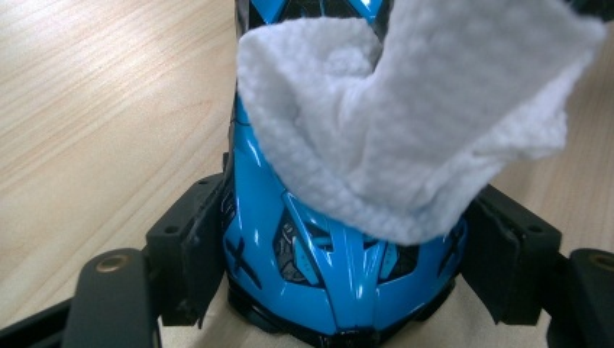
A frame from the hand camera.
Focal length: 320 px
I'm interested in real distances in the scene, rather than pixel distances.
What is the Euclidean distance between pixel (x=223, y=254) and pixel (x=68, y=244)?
6.5 cm
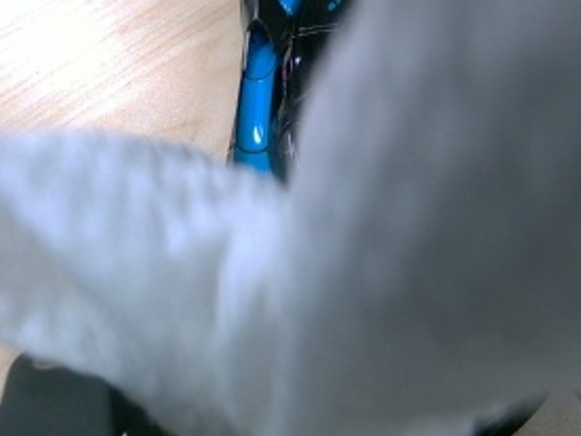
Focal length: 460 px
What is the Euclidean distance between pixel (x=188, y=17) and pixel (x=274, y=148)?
9.2 cm
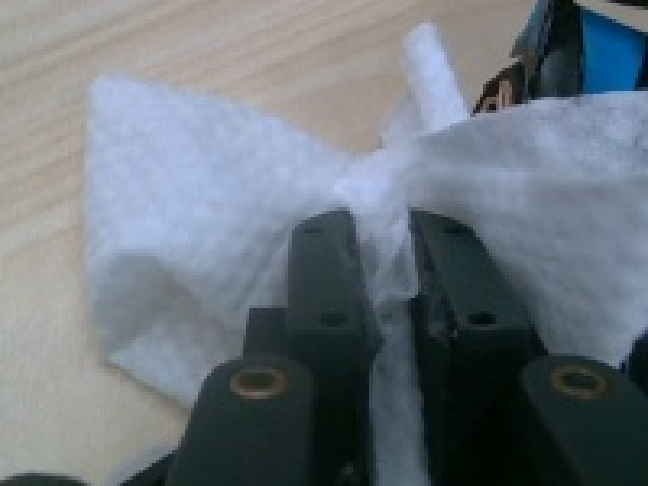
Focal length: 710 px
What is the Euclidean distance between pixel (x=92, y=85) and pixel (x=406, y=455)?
7.9 cm
